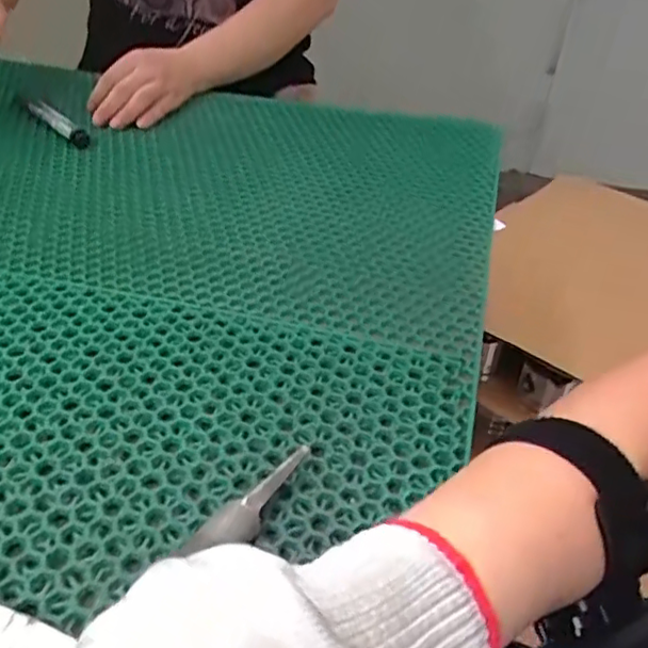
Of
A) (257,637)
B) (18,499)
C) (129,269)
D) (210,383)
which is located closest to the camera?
(257,637)

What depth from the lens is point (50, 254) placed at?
46.0 cm

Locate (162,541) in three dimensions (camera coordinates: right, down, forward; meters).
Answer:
(-0.072, 0.097, 0.288)

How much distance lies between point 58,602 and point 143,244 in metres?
0.273

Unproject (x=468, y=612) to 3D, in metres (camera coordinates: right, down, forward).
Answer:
(0.042, 0.084, 0.189)

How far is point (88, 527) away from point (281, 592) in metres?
0.156

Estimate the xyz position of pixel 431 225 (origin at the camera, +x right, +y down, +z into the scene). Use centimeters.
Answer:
(8.9, -8.2, 53.8)

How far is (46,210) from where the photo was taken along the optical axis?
1.654ft

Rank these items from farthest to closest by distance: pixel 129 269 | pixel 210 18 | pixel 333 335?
pixel 210 18
pixel 129 269
pixel 333 335

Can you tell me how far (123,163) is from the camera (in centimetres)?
57.2

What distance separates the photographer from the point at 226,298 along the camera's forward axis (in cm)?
43.2

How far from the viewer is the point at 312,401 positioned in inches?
14.13

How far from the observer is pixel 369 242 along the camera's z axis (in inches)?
19.79

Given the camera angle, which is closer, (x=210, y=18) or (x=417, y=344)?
(x=417, y=344)

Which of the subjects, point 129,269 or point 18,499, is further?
point 129,269

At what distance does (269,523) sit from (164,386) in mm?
106

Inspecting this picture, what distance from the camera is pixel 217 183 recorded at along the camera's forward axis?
0.556 m

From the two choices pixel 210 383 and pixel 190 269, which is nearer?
pixel 210 383

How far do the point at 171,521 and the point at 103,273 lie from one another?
209mm

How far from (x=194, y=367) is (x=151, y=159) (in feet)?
0.919

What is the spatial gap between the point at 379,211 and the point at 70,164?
0.897 ft

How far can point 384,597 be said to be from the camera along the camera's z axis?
18.3 cm

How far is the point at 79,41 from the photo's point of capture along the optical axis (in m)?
0.854
